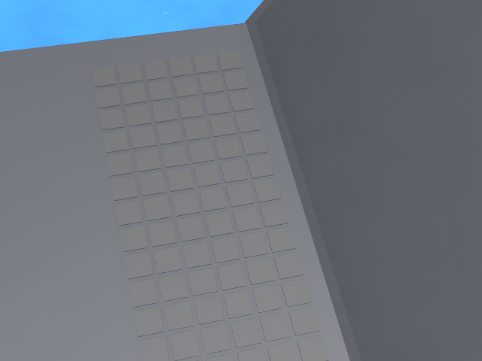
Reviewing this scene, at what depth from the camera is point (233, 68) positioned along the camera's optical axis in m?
0.55

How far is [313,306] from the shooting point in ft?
1.51

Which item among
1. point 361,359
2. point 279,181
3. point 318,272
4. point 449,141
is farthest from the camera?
point 279,181

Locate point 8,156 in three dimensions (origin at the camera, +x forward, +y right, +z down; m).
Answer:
(0.492, -0.158, -0.017)

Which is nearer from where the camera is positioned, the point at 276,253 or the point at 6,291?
the point at 6,291

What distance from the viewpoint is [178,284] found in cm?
45.7

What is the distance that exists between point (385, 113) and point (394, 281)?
10.2 cm

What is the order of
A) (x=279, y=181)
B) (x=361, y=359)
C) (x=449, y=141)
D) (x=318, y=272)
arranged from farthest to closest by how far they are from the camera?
(x=279, y=181), (x=318, y=272), (x=361, y=359), (x=449, y=141)

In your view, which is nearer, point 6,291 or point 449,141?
point 449,141

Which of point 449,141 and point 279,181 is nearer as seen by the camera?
point 449,141

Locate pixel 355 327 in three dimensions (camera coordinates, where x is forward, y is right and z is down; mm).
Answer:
(443, 70, 90)

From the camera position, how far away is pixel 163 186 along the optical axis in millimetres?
491

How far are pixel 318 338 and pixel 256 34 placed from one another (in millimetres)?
240

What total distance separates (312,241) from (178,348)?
0.11m

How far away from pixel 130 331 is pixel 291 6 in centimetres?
25.6

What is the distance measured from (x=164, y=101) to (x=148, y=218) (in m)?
0.10

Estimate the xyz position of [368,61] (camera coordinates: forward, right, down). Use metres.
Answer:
(0.457, 0.081, -0.075)

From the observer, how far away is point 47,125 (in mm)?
507

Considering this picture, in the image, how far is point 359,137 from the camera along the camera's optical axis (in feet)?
1.50

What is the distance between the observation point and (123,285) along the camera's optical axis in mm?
455

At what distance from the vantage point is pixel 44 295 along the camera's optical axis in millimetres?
447

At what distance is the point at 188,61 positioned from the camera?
1.788ft

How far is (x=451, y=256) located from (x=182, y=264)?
0.554 feet
